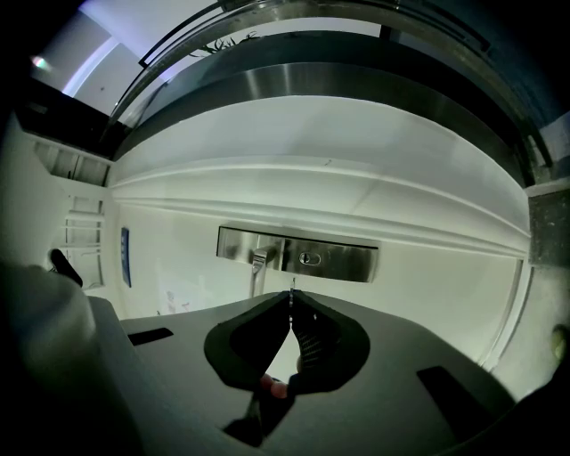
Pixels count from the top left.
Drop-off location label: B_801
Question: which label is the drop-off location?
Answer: The drop-off location is B_801.

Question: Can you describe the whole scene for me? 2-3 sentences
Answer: A wide fisheye view shows a pale door or panel with a brushed metal plate carrying a lever handle and a keyhole. The gripper's dark fingers are in the foreground, pointing toward the plate. A curved metal railing runs across the top of the view.

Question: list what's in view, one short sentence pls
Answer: A white door with a metal lock plate, a lever handle and a keyhole, a railing, and the gripper's dark fingers.

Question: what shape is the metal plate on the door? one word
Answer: Rectangular

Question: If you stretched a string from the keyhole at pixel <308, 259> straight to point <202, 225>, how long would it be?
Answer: 10.2 in

